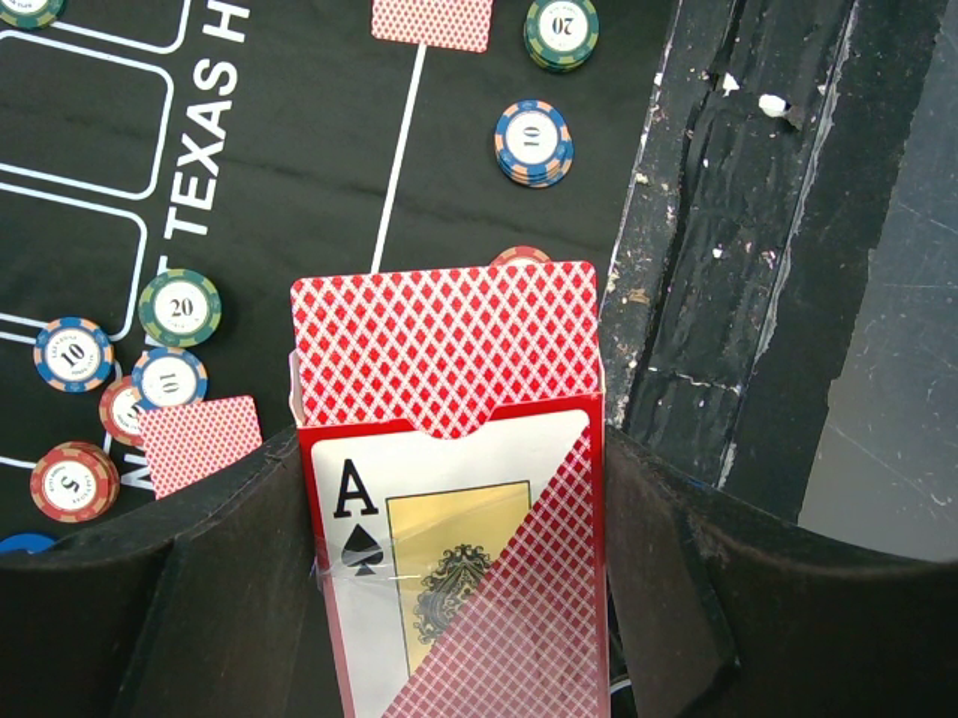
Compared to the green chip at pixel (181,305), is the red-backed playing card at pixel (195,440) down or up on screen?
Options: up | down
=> down
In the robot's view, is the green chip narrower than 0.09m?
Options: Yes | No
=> Yes
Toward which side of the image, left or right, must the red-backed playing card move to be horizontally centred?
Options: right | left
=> right
